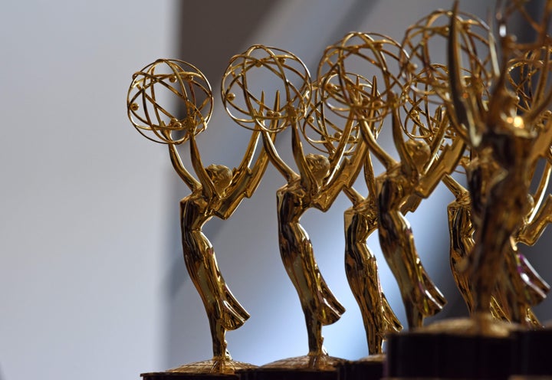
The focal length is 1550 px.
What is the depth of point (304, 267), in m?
1.403
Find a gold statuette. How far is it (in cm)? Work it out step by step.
Position in the image: (300, 183)
Edge pixels: (268, 47), (328, 367)
Apparent size = sqrt((328 - 268)^2 + (367 - 47)^2) = 326 px
Physical size ≈ 29.4 cm
Depth = focal length * physical size / apparent size = 1550 * 29.4 / 326 = 139.8 cm
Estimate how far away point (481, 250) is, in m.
1.114
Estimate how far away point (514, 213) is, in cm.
111.9
